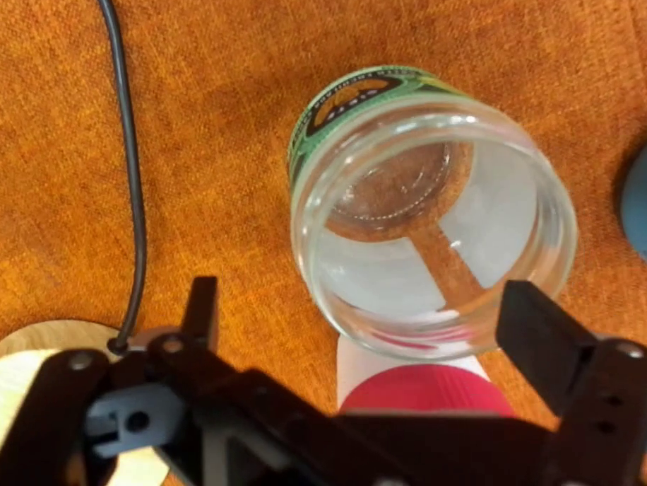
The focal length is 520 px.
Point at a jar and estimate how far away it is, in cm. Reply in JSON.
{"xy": [434, 212], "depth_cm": 24.9}
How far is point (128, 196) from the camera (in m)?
0.260
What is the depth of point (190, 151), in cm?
25.4
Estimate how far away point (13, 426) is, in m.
0.090
